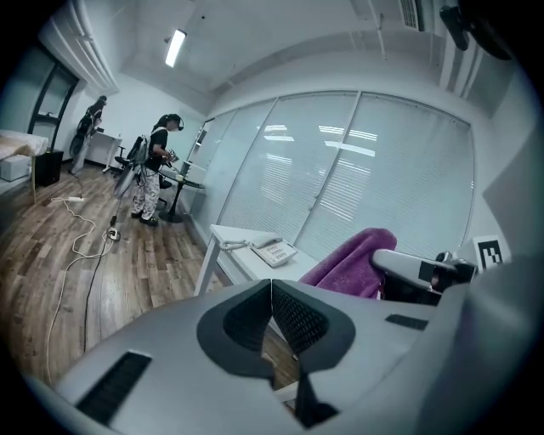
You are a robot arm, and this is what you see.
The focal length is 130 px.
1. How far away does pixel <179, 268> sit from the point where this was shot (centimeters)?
Approx. 112.5 centimeters.
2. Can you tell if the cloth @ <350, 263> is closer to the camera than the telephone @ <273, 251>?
Yes.
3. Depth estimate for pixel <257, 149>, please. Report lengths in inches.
Approx. 58.7 inches.
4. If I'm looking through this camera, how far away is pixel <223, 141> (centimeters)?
Approx. 209.7 centimeters.
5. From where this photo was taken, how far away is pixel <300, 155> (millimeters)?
Approx. 1128 millimeters.
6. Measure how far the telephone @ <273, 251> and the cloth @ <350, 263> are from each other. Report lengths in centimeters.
Approx. 46.7 centimeters.
